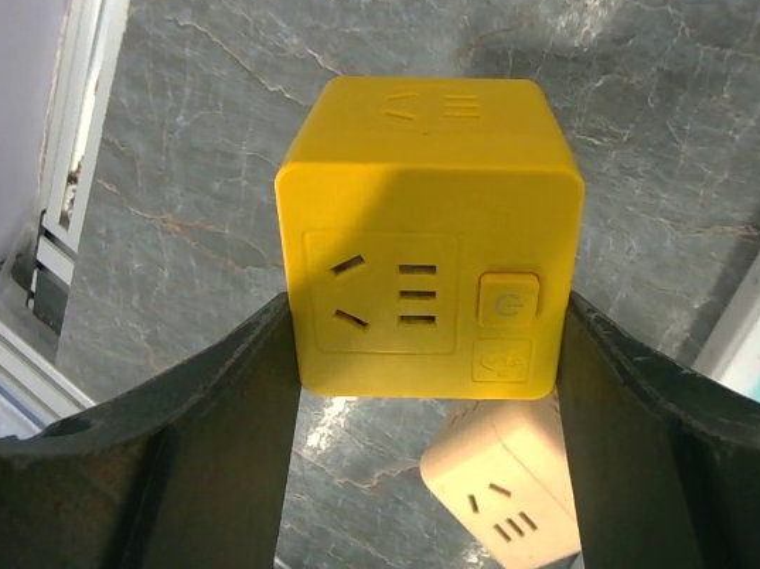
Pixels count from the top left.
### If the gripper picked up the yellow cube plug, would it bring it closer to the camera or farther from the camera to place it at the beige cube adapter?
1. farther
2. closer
1

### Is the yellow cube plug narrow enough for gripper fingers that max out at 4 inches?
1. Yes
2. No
1

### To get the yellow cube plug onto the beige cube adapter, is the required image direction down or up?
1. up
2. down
2

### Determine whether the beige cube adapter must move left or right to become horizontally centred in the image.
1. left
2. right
1

